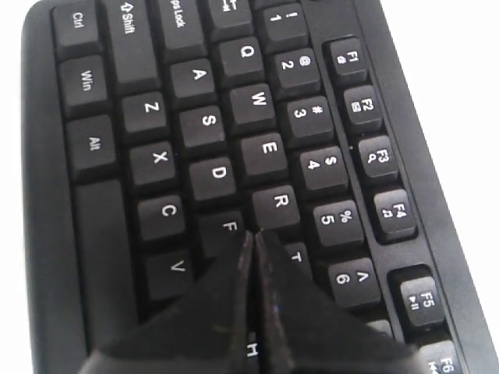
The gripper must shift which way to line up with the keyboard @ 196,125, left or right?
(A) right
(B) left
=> B
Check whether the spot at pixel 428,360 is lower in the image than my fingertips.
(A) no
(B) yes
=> B
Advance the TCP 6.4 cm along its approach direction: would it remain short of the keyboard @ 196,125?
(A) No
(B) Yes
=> A
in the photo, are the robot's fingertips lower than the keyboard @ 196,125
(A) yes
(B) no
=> A
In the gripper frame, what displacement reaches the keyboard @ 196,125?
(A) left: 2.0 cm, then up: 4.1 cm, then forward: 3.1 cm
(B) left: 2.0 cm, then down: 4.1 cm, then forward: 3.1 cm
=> A
